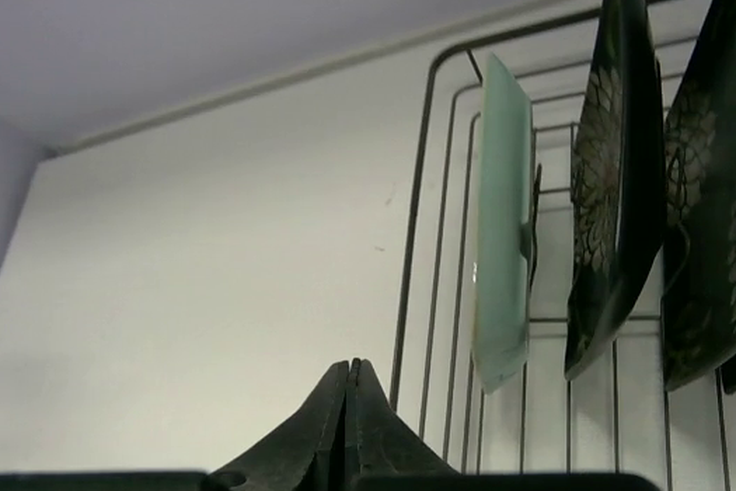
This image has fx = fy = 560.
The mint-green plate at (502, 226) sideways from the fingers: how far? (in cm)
Right: 8 centimeters

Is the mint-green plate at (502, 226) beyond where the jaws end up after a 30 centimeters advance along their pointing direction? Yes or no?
No

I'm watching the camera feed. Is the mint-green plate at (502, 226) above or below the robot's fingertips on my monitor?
Above

